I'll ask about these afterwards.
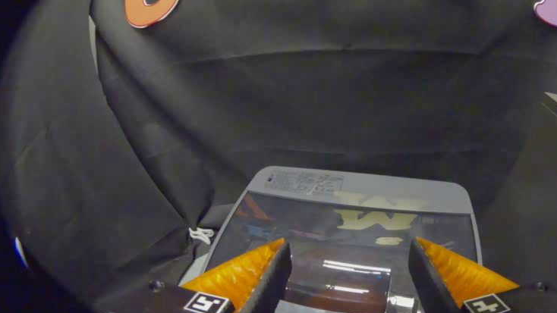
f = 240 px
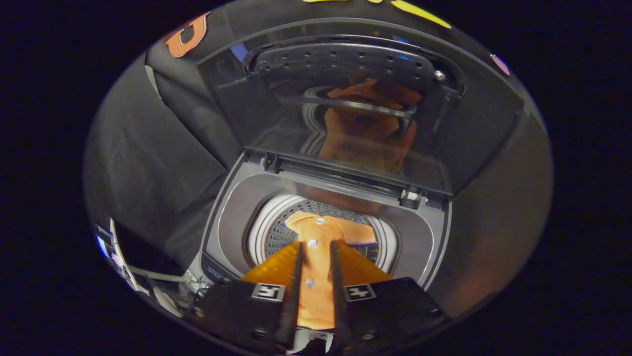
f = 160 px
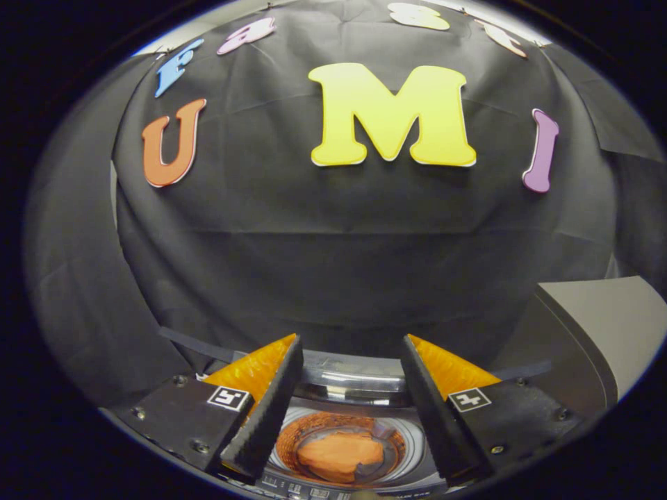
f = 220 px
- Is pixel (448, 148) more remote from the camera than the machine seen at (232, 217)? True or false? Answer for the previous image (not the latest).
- false
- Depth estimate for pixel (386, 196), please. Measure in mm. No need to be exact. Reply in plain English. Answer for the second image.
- Pixel (386, 196) sits about 208 millimetres away.
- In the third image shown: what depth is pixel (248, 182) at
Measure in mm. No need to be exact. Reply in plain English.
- 503 millimetres from the camera.
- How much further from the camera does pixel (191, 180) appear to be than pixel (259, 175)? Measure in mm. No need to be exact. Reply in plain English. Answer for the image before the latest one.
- Roughly 505 millimetres farther from the camera.
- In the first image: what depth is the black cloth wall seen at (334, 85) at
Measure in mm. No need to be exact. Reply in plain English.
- That's 545 millimetres.
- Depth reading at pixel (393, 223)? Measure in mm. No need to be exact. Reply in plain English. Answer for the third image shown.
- Pixel (393, 223) sits about 496 millimetres away.
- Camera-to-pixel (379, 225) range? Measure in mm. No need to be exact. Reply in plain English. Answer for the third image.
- Estimated at 502 millimetres.
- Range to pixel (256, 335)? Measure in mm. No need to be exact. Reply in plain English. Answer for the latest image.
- Maybe 716 millimetres.
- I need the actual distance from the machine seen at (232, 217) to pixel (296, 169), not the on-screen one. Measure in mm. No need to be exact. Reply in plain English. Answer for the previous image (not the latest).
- It's about 149 millimetres.
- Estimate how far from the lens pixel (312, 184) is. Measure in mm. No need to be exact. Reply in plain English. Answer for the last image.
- 486 millimetres or so.
